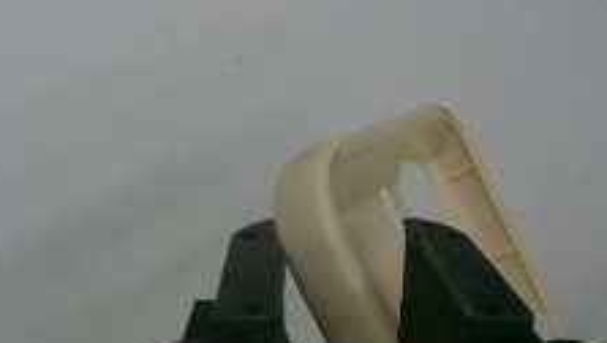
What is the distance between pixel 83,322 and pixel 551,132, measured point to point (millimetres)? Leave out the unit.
242

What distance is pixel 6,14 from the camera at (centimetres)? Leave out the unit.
27.6

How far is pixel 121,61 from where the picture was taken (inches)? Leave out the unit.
10.9

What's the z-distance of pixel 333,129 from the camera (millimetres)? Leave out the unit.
281

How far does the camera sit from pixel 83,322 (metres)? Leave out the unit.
0.208

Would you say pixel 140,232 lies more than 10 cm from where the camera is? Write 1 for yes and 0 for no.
1

